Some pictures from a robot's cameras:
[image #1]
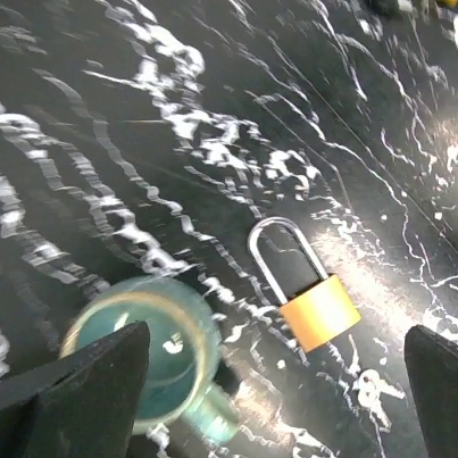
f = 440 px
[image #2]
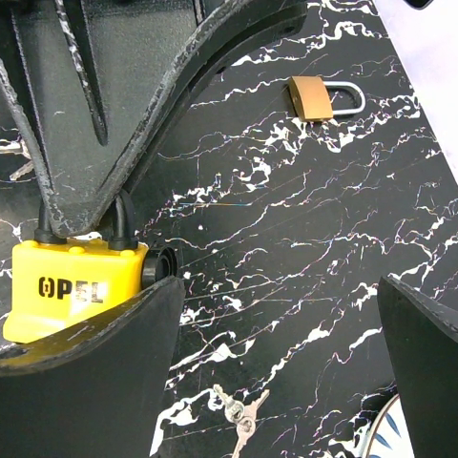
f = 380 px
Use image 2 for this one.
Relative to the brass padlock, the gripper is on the left.
